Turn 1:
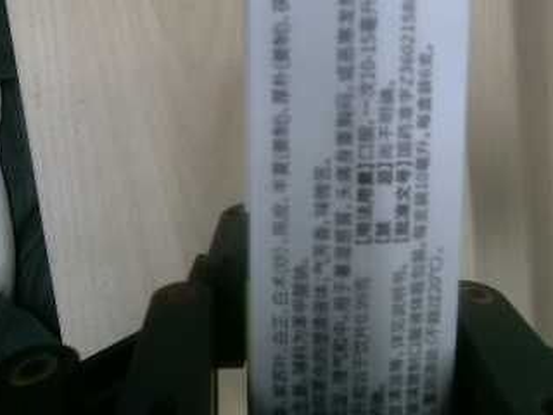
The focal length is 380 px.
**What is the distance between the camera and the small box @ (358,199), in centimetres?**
5.9

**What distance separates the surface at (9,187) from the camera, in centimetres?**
22.0

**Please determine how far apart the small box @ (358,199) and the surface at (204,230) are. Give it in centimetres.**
9.2

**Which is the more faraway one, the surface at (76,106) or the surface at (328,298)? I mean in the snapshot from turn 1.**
surface at (76,106)

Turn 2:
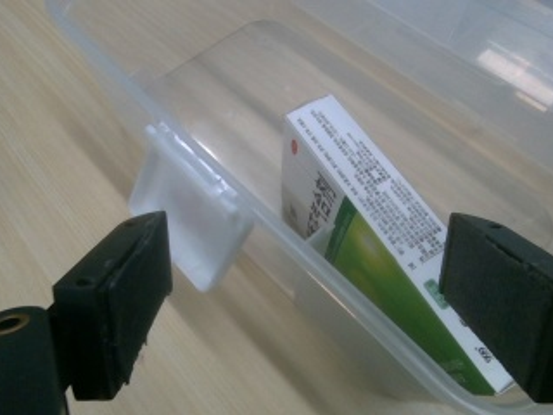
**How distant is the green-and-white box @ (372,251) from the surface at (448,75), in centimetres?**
24.1

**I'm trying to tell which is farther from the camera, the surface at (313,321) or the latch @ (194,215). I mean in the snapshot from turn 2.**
surface at (313,321)

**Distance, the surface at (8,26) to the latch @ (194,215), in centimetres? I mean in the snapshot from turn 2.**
32.2

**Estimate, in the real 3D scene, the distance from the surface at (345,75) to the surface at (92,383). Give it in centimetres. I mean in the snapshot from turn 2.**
31.0

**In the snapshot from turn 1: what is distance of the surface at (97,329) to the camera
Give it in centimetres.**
14.4

